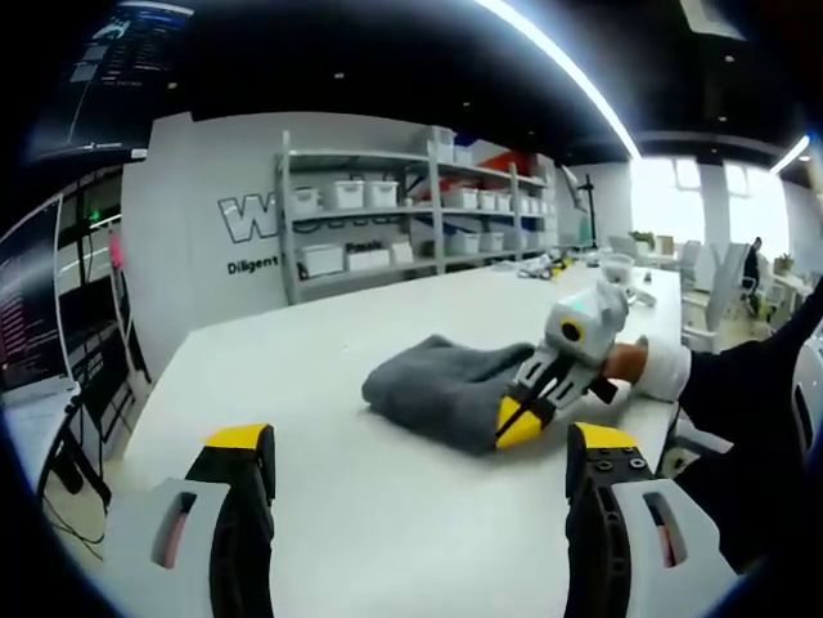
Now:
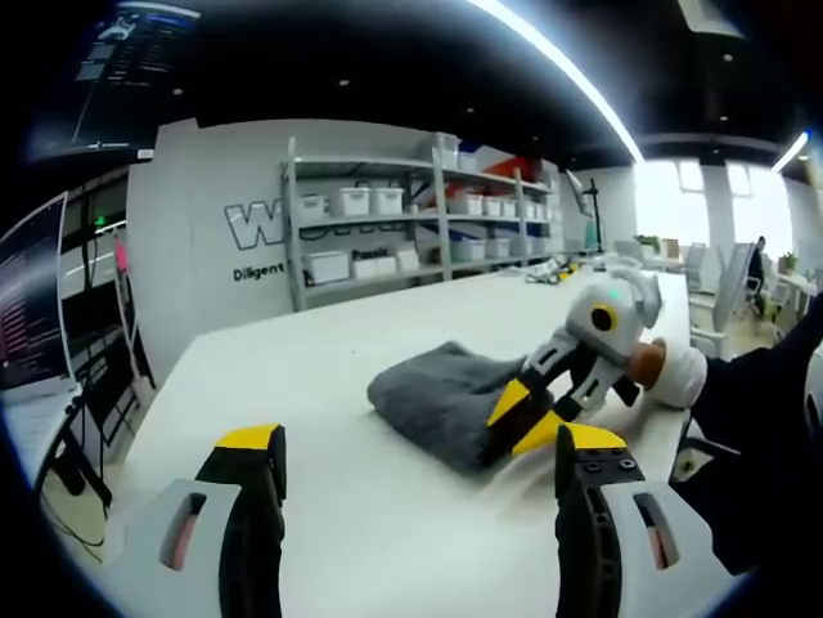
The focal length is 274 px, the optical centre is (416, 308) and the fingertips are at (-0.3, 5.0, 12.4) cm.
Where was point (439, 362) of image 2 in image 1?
[429, 355]
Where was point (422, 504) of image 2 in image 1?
[419, 492]
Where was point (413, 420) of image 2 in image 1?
[409, 411]
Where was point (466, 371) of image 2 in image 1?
[456, 362]
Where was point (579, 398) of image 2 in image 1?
[554, 398]
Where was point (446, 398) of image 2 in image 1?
[442, 389]
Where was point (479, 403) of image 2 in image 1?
[475, 392]
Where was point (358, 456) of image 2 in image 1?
[354, 448]
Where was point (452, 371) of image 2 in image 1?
[443, 363]
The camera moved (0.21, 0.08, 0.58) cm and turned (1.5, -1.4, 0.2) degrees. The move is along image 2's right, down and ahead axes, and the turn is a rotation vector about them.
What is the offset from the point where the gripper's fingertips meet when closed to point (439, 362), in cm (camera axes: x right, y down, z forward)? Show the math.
Match in image 1: (429, 355)
Lens distortion: small
Without the rotation = (429, 355) rotated by (-1.5, 1.4, -0.2) degrees = (436, 362)
Shift in x = 436 - 439 = -3 px, too small to triangulate
Estimated depth ≈ 37.5 cm
Right of the camera = (x - centre x) · depth / focal length = (439 - 416) · 37.5 / 274 = 3.1 cm
Down from the camera = (y - centre y) · depth / focal length = (362 - 308) · 37.5 / 274 = 7.4 cm
From the fingertips = (right, down, depth) - fingertips = (3.1, 7.4, 37.5) - (-0.3, 5.0, 12.4) = (3.4, 2.4, 25.1) cm
Between the fingers? no
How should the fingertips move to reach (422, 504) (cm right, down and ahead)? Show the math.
Match in image 1: (419, 492)
Lens distortion: too large to triangulate
Estimated depth ≈ 20.1 cm
Right of the camera ≈ 0.5 cm
Down from the camera ≈ 17.6 cm
From the fingertips = (right, down, depth) - fingertips = (0.5, 17.6, 20.1) - (-0.3, 5.0, 12.4) = (0.8, 12.6, 7.7) cm
Between the fingers? no
